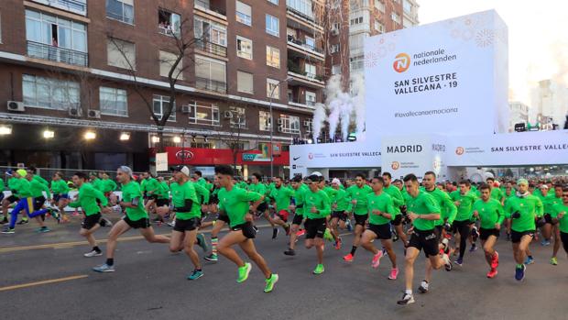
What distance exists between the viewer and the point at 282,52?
39188mm

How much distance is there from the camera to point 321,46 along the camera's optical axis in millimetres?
49375

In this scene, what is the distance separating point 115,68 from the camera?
26.1 meters

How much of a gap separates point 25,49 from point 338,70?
1451 inches

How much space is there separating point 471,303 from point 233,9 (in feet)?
108

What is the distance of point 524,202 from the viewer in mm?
7254

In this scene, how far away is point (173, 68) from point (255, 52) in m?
12.2

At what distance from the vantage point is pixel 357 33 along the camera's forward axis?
52.8m

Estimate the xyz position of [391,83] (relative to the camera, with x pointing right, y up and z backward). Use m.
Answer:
(6.76, 4.77, -24.83)

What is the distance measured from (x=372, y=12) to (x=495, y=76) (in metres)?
35.5

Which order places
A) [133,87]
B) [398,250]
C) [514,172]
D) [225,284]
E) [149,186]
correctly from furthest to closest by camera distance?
[514,172] > [133,87] > [149,186] > [398,250] > [225,284]

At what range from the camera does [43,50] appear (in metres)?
23.1

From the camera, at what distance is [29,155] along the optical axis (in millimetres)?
22125

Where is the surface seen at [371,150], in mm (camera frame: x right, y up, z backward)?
(5179, 542, -23406)

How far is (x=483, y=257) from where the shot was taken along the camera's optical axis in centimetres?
910

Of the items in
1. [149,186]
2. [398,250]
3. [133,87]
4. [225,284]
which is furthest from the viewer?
[133,87]

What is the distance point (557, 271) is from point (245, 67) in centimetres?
3100

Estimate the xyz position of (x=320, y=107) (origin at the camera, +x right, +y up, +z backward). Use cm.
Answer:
(397, 573, -4338)

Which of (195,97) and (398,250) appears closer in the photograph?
(398,250)

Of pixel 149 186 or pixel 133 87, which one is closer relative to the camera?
pixel 149 186

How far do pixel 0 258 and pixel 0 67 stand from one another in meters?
17.9

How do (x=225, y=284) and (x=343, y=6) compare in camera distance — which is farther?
(x=343, y=6)

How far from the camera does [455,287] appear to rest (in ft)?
21.5
